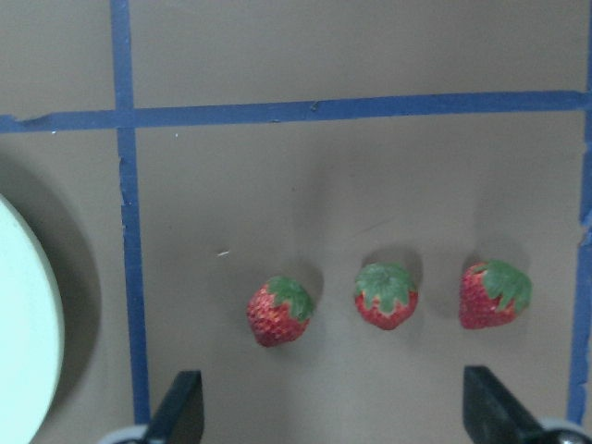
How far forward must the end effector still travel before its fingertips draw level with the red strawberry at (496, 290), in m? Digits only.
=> 0.039
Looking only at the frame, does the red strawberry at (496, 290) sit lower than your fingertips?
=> no
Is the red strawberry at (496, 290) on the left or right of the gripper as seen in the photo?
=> right
